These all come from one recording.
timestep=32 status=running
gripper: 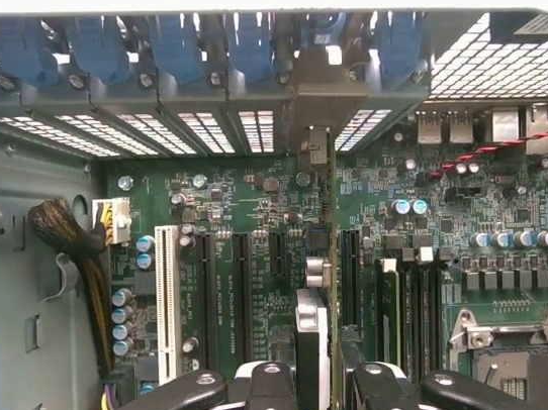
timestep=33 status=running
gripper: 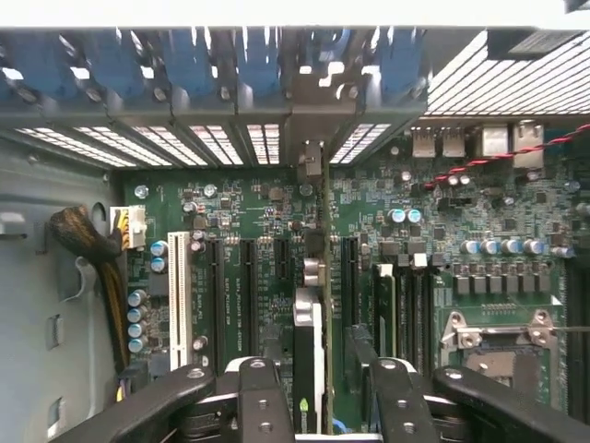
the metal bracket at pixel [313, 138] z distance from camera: 147 mm
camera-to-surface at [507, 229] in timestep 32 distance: 226 mm
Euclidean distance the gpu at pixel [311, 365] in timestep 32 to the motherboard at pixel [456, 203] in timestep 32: 142 mm
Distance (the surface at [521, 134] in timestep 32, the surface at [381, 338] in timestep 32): 133 mm
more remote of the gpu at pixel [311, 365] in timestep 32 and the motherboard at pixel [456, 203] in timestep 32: the motherboard
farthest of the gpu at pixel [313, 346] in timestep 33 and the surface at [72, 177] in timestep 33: the surface at [72, 177] in timestep 33
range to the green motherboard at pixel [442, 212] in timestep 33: 227 mm
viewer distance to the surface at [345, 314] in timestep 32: 222 mm
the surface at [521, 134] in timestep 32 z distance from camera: 202 mm
